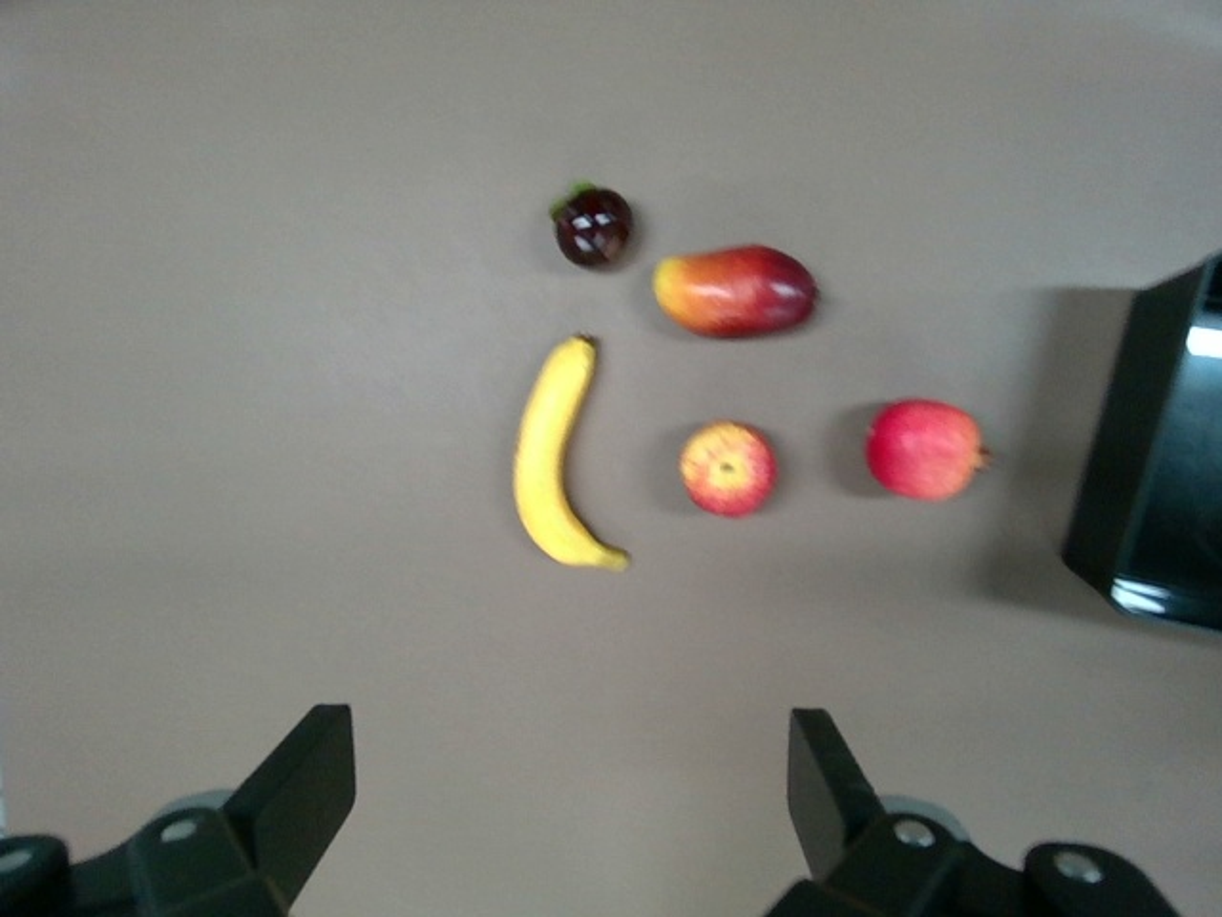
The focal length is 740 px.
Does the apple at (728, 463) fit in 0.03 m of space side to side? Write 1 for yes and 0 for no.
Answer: 0
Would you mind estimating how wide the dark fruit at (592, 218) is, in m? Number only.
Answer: 0.059
